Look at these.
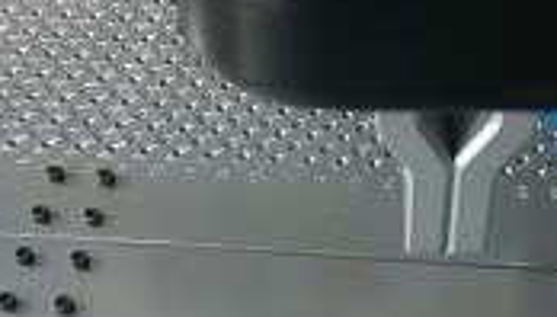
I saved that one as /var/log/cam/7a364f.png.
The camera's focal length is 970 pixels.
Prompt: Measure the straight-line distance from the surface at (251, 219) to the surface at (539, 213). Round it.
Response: About 7 in.

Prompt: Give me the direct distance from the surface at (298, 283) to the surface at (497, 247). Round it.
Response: About 4 in.

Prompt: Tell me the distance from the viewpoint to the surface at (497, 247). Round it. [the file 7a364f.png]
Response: About 21 in.

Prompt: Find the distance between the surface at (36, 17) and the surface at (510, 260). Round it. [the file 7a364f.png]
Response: About 14 in.

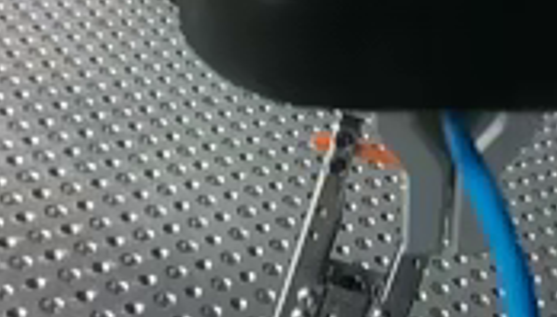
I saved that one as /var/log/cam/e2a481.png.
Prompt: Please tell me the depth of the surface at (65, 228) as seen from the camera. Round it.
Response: About 17 in.

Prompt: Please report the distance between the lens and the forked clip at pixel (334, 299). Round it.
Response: About 10 in.

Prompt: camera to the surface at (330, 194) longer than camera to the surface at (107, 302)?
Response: Nope.

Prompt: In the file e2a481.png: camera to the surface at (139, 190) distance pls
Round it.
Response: About 19 in.

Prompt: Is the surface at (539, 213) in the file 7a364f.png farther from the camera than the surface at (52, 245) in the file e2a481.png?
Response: Yep.

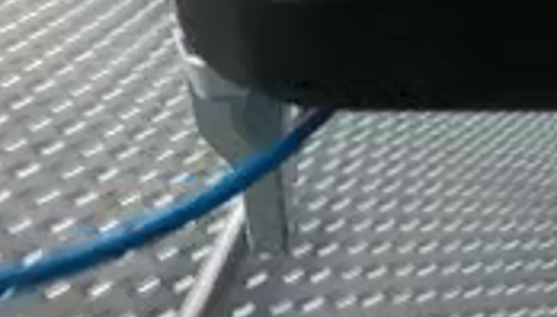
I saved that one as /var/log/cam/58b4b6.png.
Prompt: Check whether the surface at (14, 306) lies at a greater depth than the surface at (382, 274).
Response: Nope.

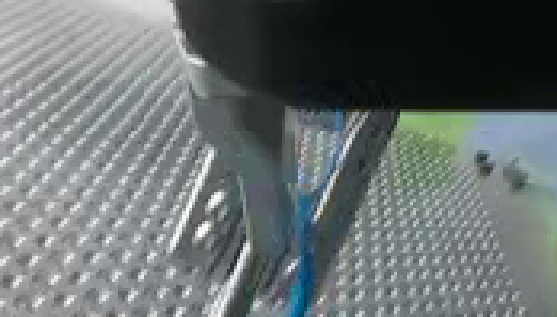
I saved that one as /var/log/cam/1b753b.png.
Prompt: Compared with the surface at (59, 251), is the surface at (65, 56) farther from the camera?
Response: Yep.

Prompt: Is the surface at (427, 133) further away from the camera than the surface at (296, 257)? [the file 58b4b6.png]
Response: Yep.

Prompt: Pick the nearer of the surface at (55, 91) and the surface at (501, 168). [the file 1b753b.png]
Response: The surface at (55, 91).

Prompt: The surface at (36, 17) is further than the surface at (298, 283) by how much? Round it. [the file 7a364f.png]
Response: About 6 in.

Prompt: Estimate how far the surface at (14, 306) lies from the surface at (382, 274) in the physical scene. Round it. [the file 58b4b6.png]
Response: About 6 in.

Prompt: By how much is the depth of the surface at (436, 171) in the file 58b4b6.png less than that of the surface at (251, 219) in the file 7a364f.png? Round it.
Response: 4 in.

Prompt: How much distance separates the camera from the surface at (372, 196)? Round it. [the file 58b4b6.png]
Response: About 16 in.

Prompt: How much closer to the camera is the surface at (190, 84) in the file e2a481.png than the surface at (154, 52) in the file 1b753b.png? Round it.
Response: 7 in.

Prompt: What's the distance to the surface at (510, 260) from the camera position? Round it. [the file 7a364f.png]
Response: About 21 in.

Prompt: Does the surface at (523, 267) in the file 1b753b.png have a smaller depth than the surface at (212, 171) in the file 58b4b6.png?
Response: Nope.

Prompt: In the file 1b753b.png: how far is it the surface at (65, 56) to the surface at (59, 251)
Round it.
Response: About 11 in.

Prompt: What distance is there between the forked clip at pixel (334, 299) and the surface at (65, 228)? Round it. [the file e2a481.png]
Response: About 9 in.

